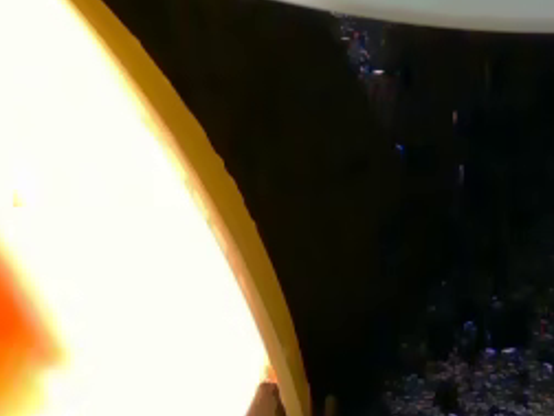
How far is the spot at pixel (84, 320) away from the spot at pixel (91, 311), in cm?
0.2 centimeters
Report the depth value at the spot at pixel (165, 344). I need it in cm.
9.7 centimeters
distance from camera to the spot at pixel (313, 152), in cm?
8.3 centimeters
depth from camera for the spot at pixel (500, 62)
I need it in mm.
72 millimeters
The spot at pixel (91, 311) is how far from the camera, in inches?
3.9 inches
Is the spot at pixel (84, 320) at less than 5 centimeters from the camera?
no
